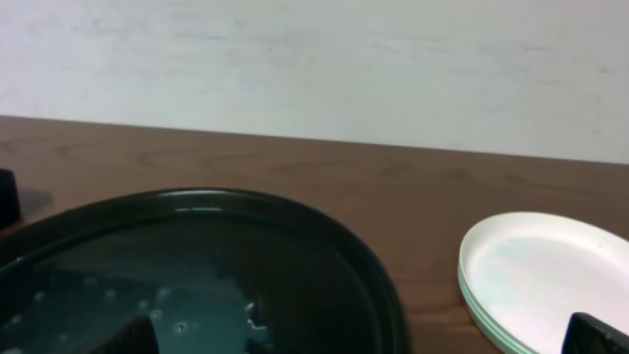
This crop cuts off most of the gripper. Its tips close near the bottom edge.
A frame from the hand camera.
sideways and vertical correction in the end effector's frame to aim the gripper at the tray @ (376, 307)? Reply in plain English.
It's 1.7 cm to the right and 14.2 cm down.
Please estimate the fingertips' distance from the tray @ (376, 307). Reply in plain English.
About 23.7 cm straight-line.
